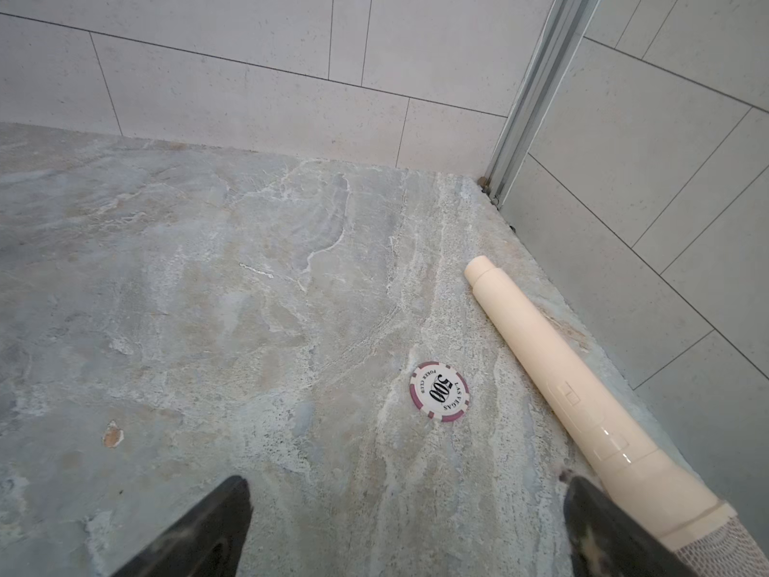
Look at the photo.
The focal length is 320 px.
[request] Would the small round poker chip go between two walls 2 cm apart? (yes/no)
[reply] No.
